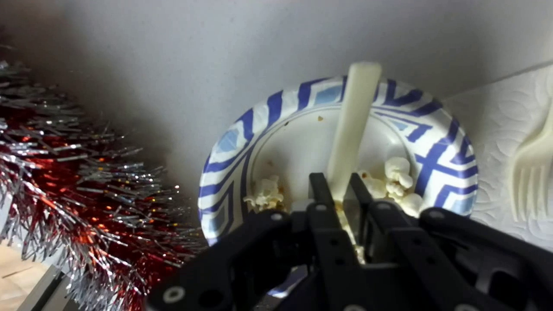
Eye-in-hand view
The patterned bowl at (x=449, y=172) appears at a camera distance of 16 centimetres.
Of the two, the spot at pixel (x=491, y=114) and the spoon at (x=352, y=130), the farther is the spot at pixel (x=491, y=114).
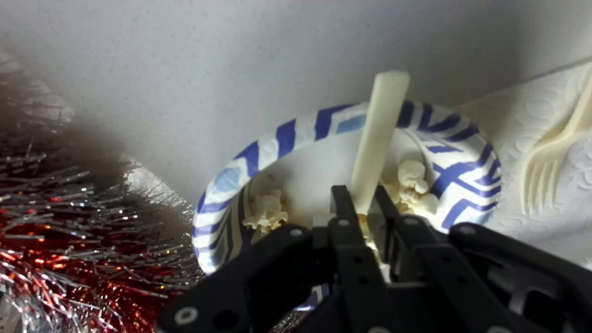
The spot at pixel (x=327, y=100) appears at a camera distance of 15 centimetres.
Of the two, the spot at pixel (x=262, y=132) and the spot at pixel (x=389, y=25), the farther is the spot at pixel (x=262, y=132).
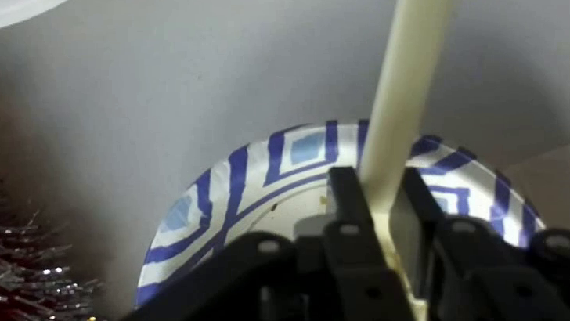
The spot at pixel (x=55, y=153) appears at a camera distance of 23 centimetres.
Of the two, the spot at pixel (x=3, y=178) and the spot at pixel (x=359, y=272), the farther is the spot at pixel (x=3, y=178).
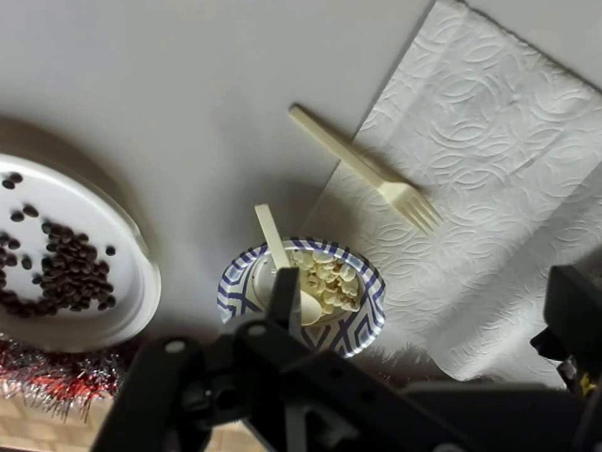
The patterned bowl at (x=343, y=332) appears at a camera distance of 43 centimetres.
Of the two, the spoon at (x=272, y=235) and the spot at pixel (x=57, y=360), the farther is the spot at pixel (x=57, y=360).
